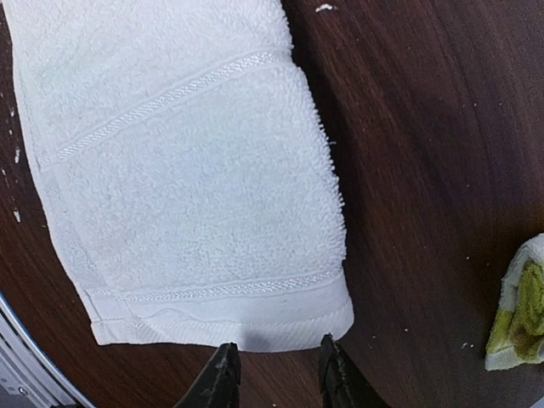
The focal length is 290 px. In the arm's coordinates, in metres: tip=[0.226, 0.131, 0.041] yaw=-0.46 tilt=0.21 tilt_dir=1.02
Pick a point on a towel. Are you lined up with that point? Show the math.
Towel: at (176, 144)
Spot straight below the gripper: (280, 335)
Error right in the image: about -0.035 m
Error up in the image: about 0.073 m
Image right, in the arm's axes = (cos(yaw), sin(yaw)) = (cos(-0.46), sin(-0.46)) = (0.896, -0.444)
Image up, in the arm's axes = (-sin(yaw), cos(yaw)) = (0.444, 0.896)
Move = error right * image right + error up * image up = -0.035 * (0.896, -0.444) + 0.073 * (0.444, 0.896) = (0.001, 0.081) m
Goal = tip + move = (0.226, 0.131) + (0.001, 0.081) = (0.227, 0.212) m
Length of the move = sqrt(0.001^2 + 0.081^2) = 0.081 m
Lined up (within 0.02 m)? 0.081 >= 0.02, so no
